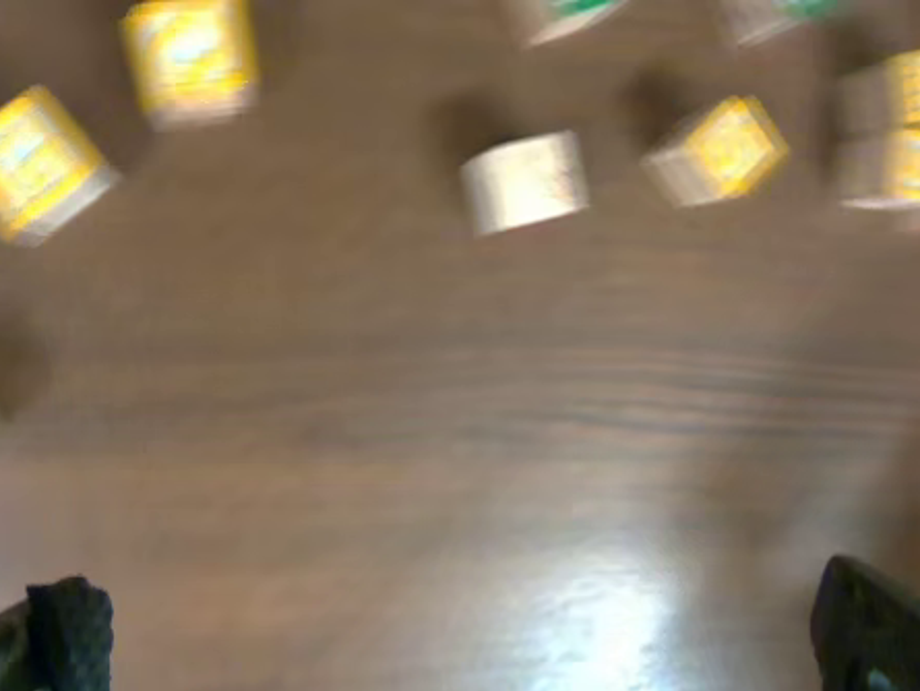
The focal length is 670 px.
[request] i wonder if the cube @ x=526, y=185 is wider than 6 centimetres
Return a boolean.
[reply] False
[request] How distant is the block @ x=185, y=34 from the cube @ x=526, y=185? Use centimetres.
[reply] 13.0 centimetres
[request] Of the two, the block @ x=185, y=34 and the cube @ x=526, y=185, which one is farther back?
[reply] The cube
